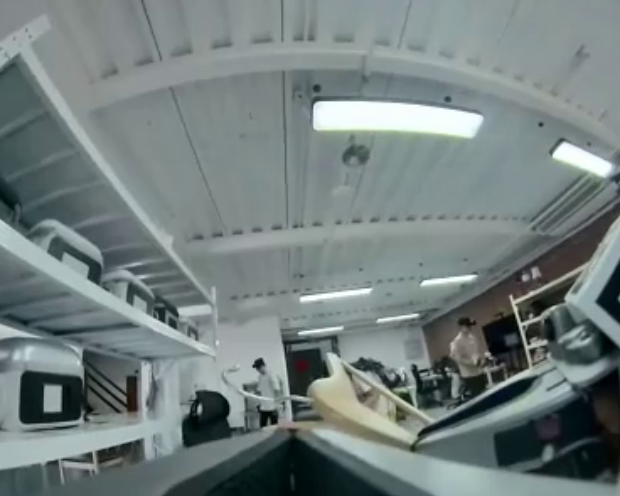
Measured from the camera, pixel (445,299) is 4.98 metres away.
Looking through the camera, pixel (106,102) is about 1.20 metres away.
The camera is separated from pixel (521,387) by 0.12 metres.
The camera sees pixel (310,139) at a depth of 2.03 metres.
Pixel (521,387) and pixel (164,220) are 2.72 metres apart.
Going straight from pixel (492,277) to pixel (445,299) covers 1.05 metres.
